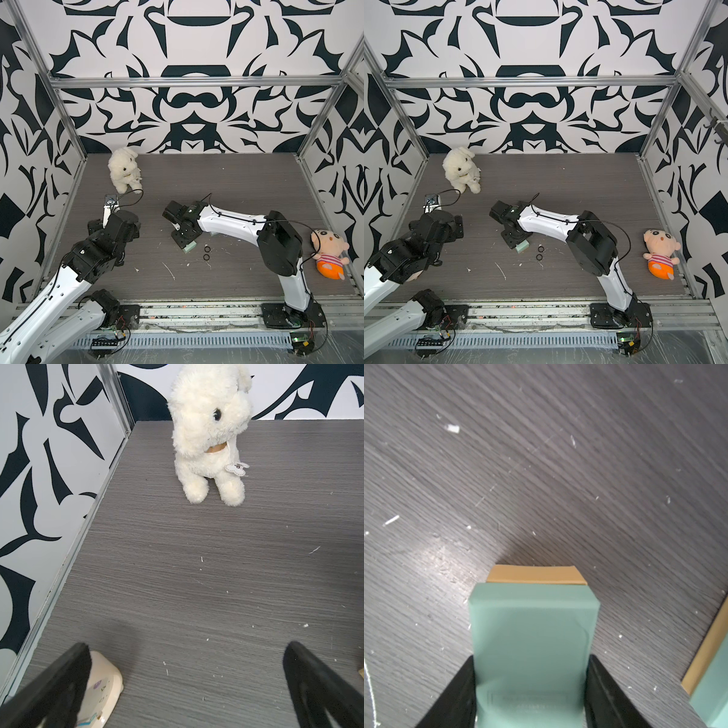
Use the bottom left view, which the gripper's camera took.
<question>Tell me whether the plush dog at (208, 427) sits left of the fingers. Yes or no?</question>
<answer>no</answer>
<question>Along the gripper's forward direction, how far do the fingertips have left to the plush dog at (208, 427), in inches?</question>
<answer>9.3</answer>
